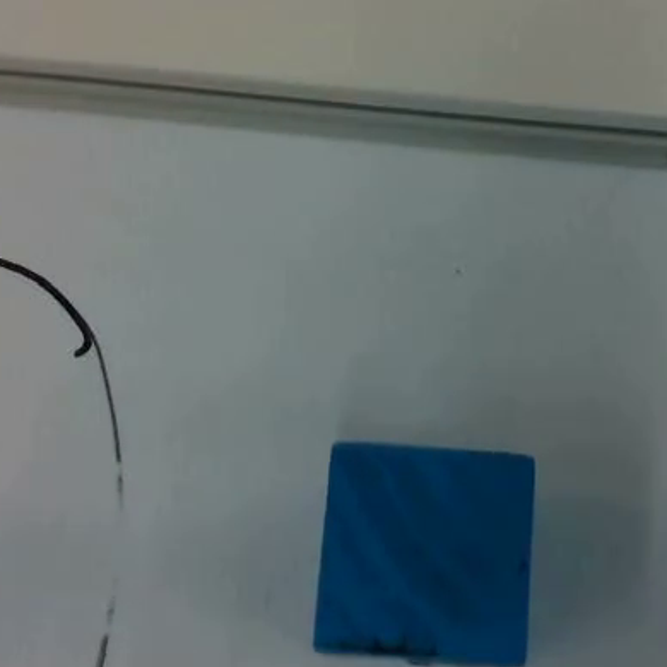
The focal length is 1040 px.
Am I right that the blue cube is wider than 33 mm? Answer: yes
